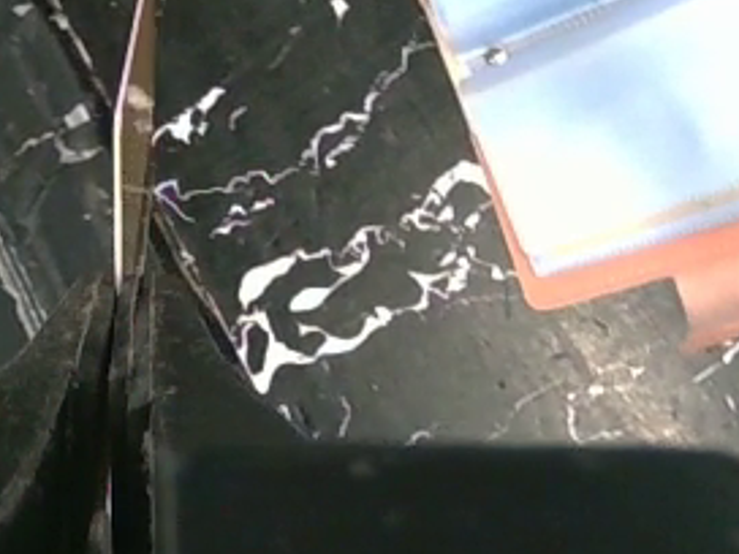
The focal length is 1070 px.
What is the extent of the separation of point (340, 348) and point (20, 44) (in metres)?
0.181

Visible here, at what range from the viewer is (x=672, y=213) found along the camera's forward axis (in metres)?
0.317

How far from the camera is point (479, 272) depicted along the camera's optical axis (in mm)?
349

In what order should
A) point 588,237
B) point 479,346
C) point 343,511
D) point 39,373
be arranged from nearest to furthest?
point 343,511 < point 39,373 < point 588,237 < point 479,346

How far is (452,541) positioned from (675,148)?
293 millimetres

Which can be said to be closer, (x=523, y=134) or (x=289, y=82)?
(x=523, y=134)

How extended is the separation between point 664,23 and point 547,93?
1.46 inches

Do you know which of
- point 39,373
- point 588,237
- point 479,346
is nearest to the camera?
point 39,373

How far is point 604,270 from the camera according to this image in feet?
1.079

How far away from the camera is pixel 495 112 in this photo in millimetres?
331

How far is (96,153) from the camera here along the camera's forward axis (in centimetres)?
40.2

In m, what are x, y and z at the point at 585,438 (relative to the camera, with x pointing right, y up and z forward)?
(0.063, -0.047, 0.342)

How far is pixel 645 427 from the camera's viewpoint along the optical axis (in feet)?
1.099

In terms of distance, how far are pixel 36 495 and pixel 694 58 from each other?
27.3 cm

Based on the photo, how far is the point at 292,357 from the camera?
1.235 feet

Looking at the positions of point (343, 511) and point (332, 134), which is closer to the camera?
point (343, 511)

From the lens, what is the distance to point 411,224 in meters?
0.356

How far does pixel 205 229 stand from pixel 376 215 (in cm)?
6.6

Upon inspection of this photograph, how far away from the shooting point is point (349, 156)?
1.186ft

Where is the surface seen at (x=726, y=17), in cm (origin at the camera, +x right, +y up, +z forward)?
(9.6, 7.1, 30.4)

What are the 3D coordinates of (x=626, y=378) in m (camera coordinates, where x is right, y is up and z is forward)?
(0.074, -0.029, 0.336)

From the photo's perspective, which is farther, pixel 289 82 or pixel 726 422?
pixel 289 82

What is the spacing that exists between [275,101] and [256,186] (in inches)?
1.20
